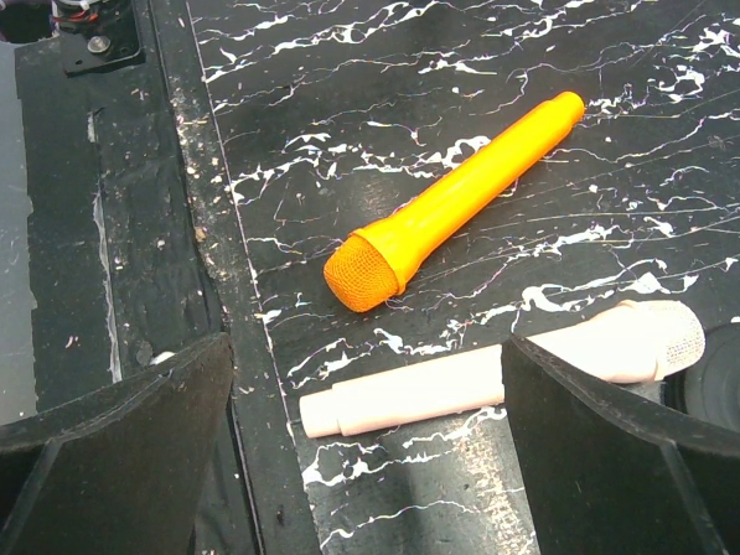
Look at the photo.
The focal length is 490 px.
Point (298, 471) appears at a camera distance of 29.1 cm.
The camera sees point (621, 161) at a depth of 36.8 cm.
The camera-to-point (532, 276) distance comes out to 33.3 cm.
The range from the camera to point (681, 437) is 7.1 cm.
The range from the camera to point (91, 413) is 8.5 cm.
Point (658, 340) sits 26.8 cm from the camera.
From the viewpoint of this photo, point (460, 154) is 37.6 cm away.
